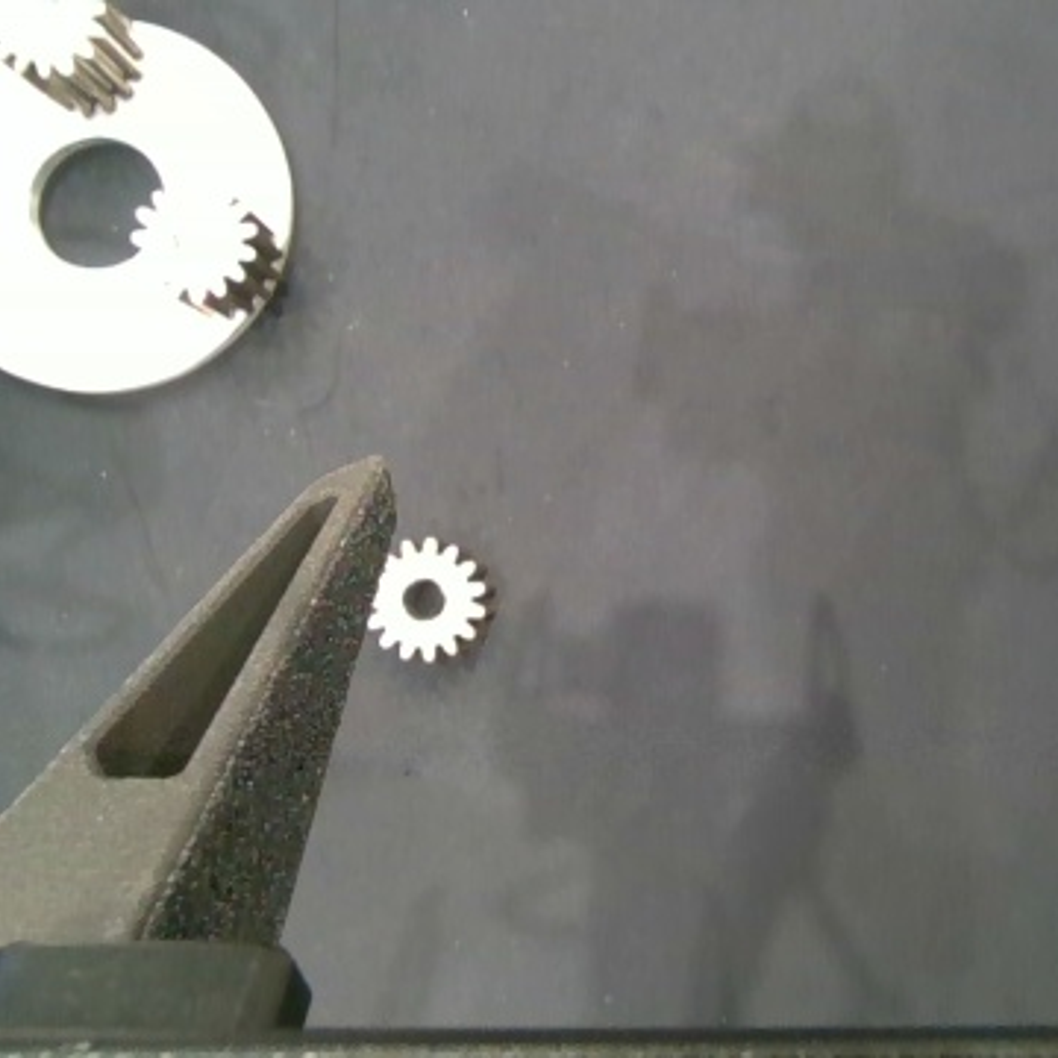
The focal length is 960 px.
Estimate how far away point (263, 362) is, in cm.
35.1
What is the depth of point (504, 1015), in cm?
34.2
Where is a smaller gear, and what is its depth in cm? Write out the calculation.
Location: (430, 612)
Edges: (411, 656), (451, 548)
Size in pixels = sqrt((451 - 411)^2 + (656 - 548)^2) = 115 px
Physical size ≈ 3.9 cm
Distance = focal length * physical size / size in pixels = 960 * 3.9 / 115 = 32.6 cm
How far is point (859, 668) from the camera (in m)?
0.351
